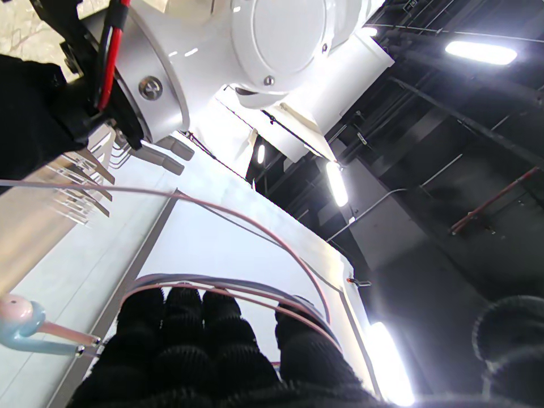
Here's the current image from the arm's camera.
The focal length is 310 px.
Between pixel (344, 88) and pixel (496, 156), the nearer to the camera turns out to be pixel (496, 156).
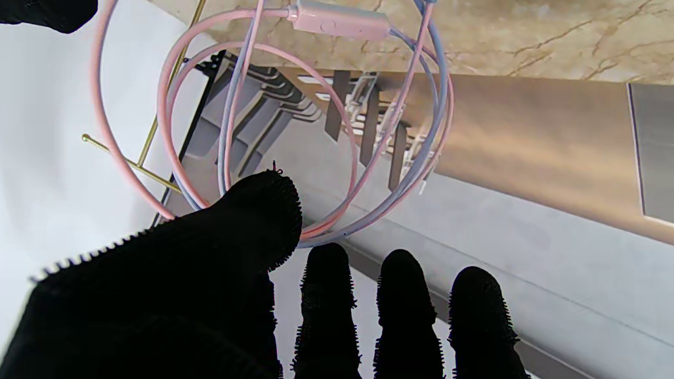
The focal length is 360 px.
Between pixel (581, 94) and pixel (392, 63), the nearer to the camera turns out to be pixel (581, 94).
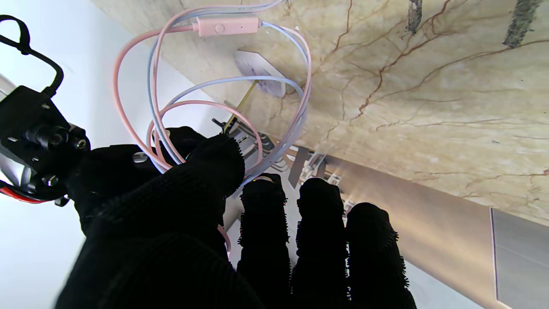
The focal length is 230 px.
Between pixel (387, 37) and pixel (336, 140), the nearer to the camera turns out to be pixel (387, 37).
